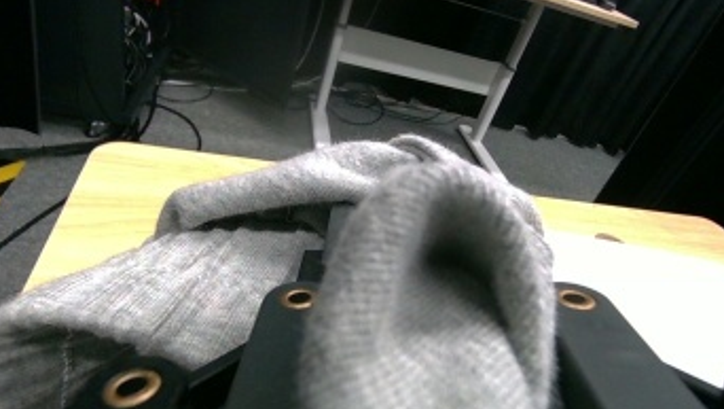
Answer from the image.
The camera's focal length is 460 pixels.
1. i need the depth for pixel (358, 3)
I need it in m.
1.72m
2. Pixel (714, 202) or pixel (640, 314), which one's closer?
pixel (640, 314)
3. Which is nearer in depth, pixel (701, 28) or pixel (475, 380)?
pixel (475, 380)
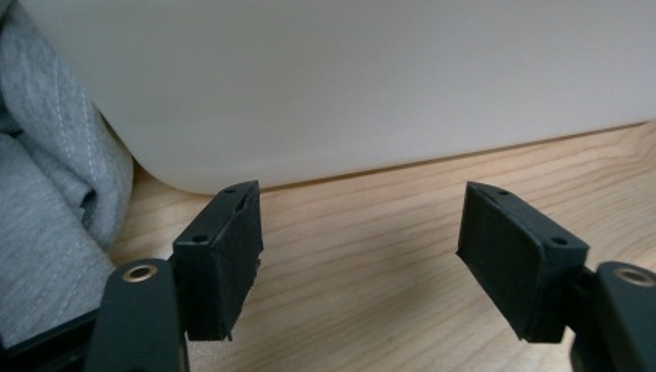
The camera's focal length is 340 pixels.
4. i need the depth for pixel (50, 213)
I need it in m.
0.09m
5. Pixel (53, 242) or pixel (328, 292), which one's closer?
pixel (53, 242)
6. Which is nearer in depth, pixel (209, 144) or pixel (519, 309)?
pixel (519, 309)
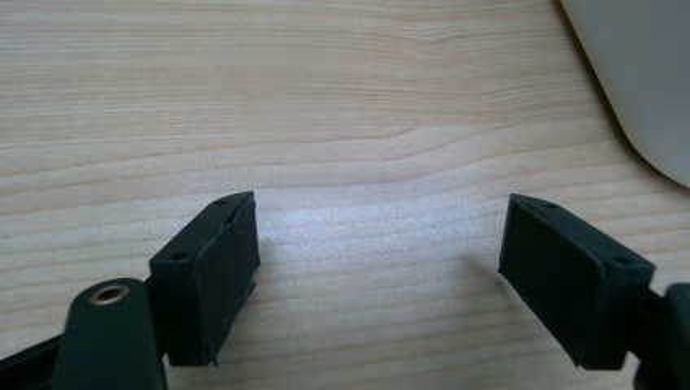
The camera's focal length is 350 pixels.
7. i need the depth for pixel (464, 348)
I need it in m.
0.10m
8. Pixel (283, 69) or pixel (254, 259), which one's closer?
pixel (254, 259)
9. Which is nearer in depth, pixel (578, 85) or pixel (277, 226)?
pixel (277, 226)
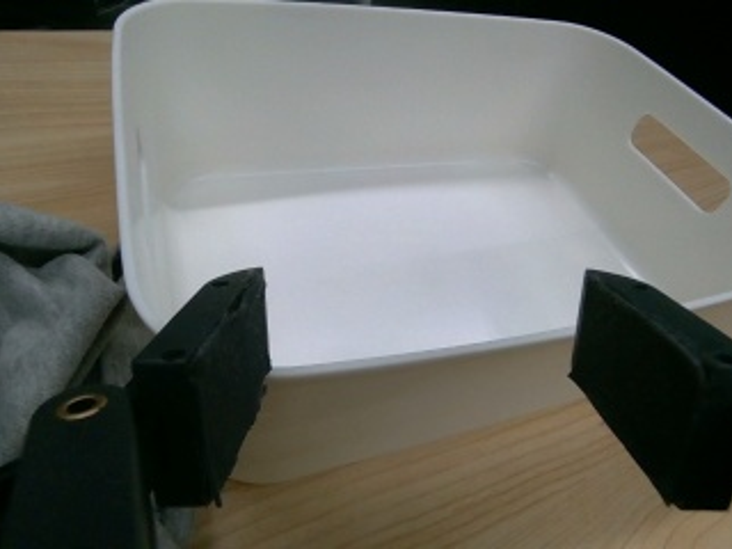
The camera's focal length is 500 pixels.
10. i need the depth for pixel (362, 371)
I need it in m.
0.12m
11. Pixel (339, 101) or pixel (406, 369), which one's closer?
pixel (406, 369)
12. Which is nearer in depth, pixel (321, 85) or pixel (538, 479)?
pixel (538, 479)
